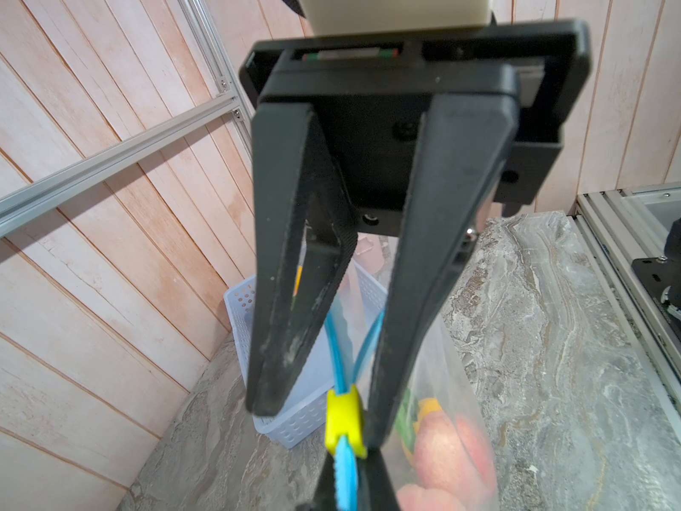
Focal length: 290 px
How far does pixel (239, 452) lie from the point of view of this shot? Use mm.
429 mm

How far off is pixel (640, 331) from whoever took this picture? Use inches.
14.5 in

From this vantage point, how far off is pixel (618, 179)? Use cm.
56.2 cm

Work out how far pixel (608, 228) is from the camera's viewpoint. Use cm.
51.3 cm

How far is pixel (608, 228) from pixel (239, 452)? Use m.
0.731 m

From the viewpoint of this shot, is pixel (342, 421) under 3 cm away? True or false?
False

